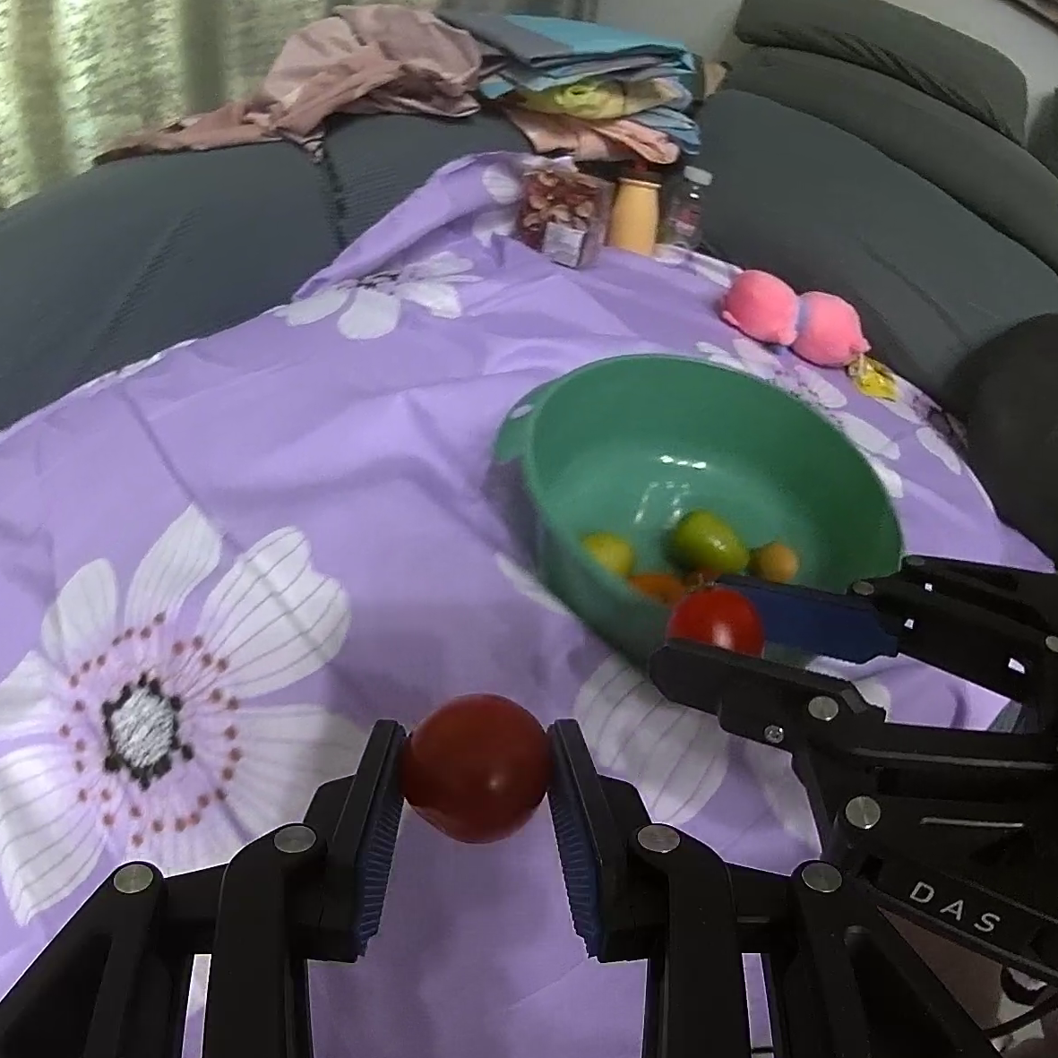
From the pink plush toy at (798,316), the spot where the bowl at (664,383) is lies, in the camera's frame, 0.243 m to the left, 0.182 m down and 0.181 m back.
Vertical direction in the photo, the dark red tomato at (477,768) to the purple flowered cloth at (216,480): up.
direction to move the bowl at (664,383) to reach the dark red tomato at (477,768), left or right: left
